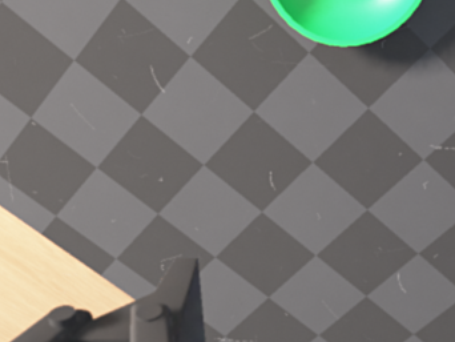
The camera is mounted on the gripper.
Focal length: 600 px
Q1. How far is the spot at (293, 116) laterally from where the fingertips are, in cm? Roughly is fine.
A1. 1 centimeter to the left

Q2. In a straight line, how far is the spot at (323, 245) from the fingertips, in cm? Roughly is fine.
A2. Approximately 31 centimeters

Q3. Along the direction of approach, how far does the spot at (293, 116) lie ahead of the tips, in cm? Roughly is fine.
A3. Approximately 27 centimeters

